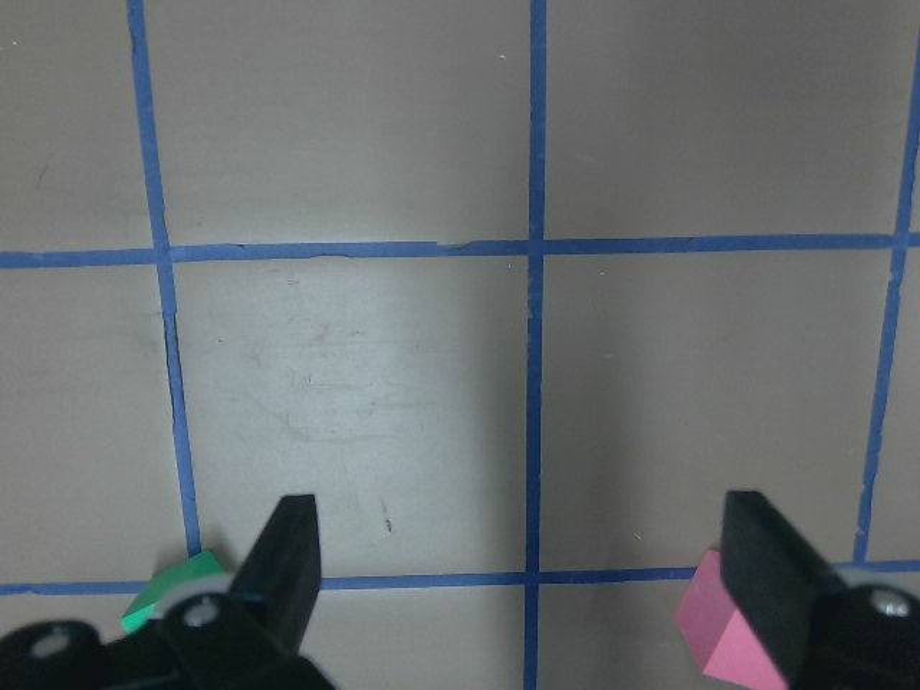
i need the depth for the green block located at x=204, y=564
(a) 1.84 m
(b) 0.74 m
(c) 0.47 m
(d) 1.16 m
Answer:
c
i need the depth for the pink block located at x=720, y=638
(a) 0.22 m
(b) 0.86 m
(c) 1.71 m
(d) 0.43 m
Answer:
d
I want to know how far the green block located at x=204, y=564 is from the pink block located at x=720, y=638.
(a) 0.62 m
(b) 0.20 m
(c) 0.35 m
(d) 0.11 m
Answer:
c
